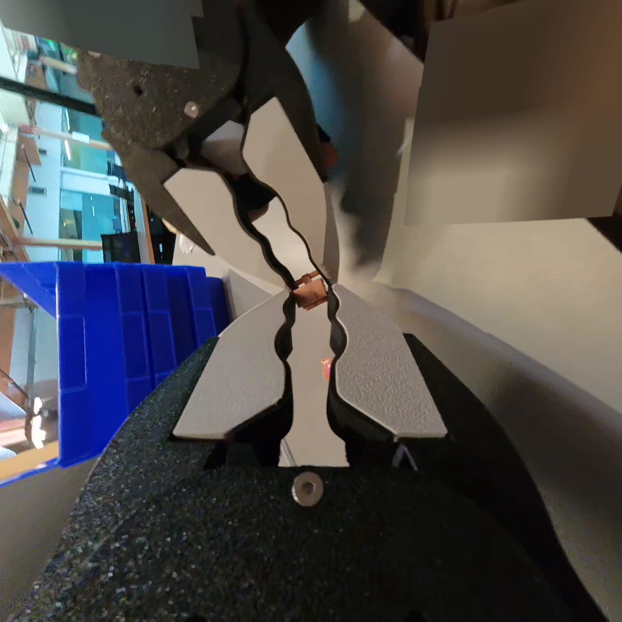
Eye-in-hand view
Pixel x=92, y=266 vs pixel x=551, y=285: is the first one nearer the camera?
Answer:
No
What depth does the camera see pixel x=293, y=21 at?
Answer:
17.3 cm
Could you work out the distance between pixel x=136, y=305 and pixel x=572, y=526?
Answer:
37.3 cm
